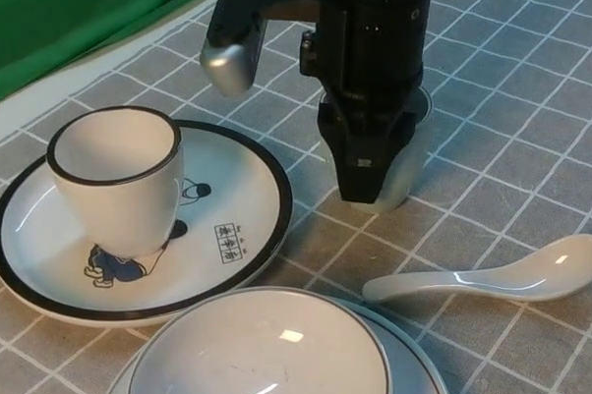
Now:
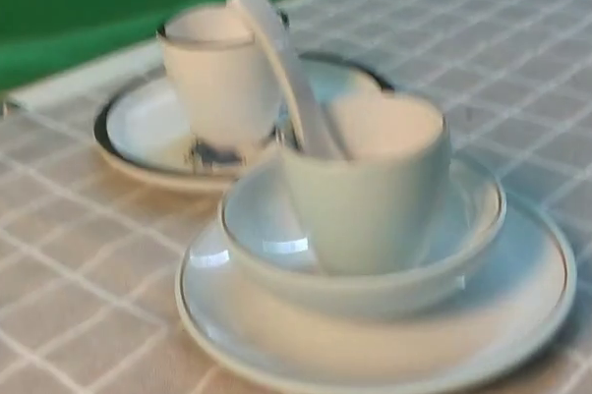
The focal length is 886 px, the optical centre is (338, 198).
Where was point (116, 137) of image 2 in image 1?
[12, 253]
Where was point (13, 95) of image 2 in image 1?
out of view
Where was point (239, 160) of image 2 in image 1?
[140, 272]
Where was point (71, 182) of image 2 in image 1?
out of view
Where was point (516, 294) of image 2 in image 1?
out of view
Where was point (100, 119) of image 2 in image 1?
out of view
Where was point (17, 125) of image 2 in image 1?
out of view
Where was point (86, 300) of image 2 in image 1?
out of view
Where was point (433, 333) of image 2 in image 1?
out of view
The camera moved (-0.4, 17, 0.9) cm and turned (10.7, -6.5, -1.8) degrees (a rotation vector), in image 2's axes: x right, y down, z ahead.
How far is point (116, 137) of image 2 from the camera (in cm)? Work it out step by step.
In image 1: (12, 253)
Lens distortion: small
Without the rotation = (12, 253) rotated by (-10.7, 6.5, 1.8) degrees = (111, 409)
Shift in y = 409 - 137 = 272 px
Pixels from centre = 409 - 198 = 211 px
Depth = (focal length × move down - pixels from centre × move ahead) / shift = (886 × 17 - 211 × 0.9) / 272 = (15062 - 189.9) / 272 = 14872.1 / 272 = 54.7 cm
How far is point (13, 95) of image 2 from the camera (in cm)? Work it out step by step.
In image 1: out of view, so can't triangulate
Depth ≈ 65.6 cm
